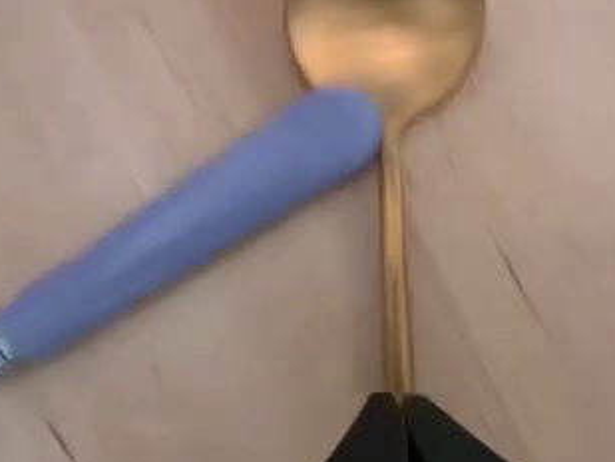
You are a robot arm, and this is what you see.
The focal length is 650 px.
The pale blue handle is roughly 1.6 cm across.
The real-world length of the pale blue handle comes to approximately 8.9 cm.
